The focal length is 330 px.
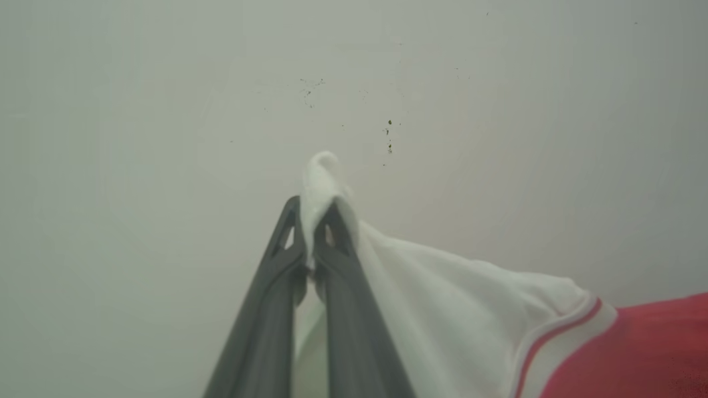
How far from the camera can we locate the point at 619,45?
51.5 cm

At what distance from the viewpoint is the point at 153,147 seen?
34.3 cm

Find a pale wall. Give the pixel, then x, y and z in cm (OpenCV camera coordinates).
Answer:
(99,84), at (-29.7, -13.4, 34.7)

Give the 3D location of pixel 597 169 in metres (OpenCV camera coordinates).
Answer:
(0.337, -0.041, 0.474)

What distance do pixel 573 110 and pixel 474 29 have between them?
192 millimetres

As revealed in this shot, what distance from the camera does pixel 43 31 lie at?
0.344 metres

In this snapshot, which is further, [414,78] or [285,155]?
[414,78]

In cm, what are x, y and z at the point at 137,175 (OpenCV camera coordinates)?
(-23.9, -2.6, 34.0)

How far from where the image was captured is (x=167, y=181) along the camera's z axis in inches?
13.55

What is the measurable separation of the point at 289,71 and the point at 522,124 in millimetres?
336

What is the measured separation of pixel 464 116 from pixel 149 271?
44.8 cm

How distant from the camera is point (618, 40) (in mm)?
515

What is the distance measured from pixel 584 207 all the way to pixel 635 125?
0.175m

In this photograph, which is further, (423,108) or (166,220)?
(423,108)

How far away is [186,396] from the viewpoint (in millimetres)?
365

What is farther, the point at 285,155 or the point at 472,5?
the point at 472,5

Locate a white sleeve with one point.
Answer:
(446,312)

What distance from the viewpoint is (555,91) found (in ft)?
1.639

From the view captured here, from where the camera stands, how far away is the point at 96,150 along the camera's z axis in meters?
0.334
